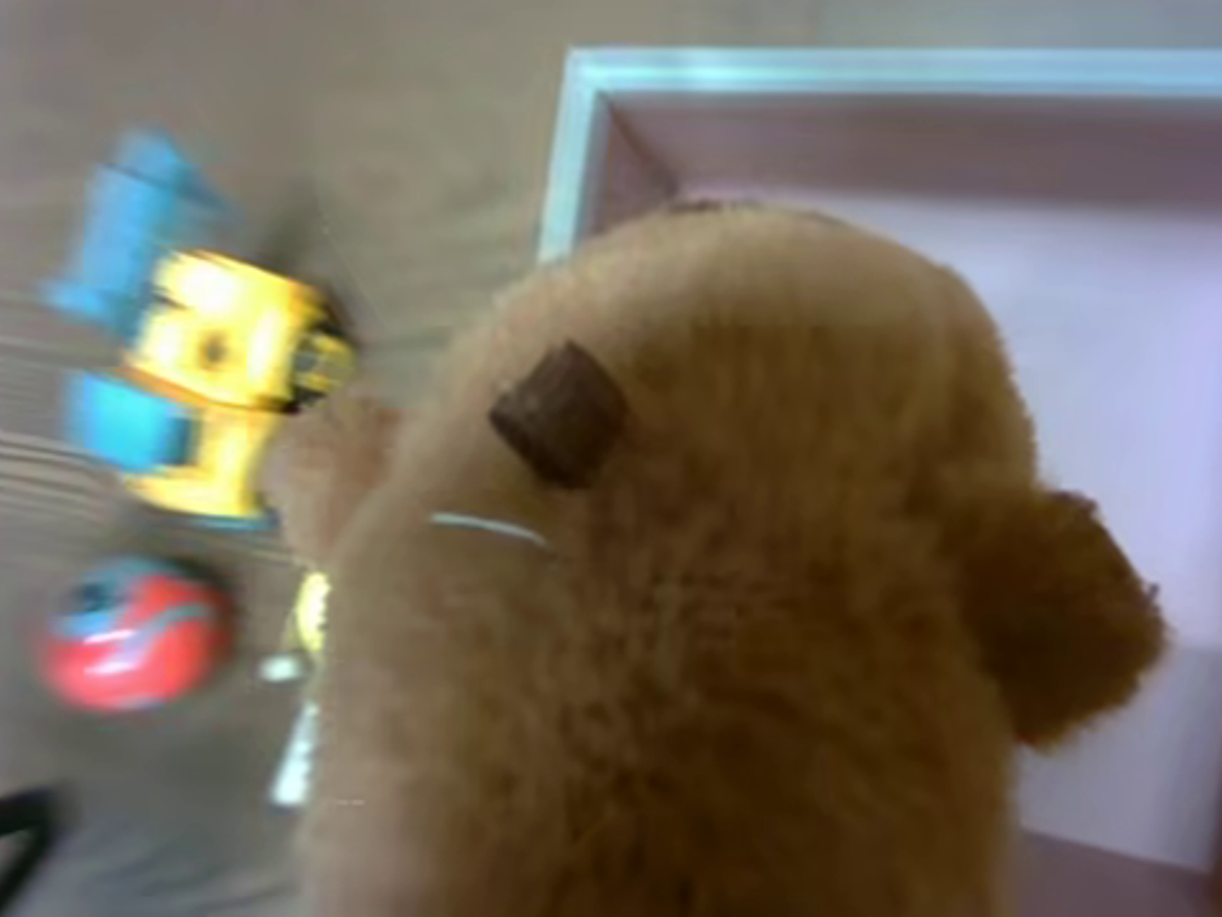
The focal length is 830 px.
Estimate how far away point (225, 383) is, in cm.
28.6
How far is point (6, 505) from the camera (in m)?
0.379
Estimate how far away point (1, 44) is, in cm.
38.6
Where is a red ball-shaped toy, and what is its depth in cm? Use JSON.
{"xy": [136, 638], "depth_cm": 29.5}
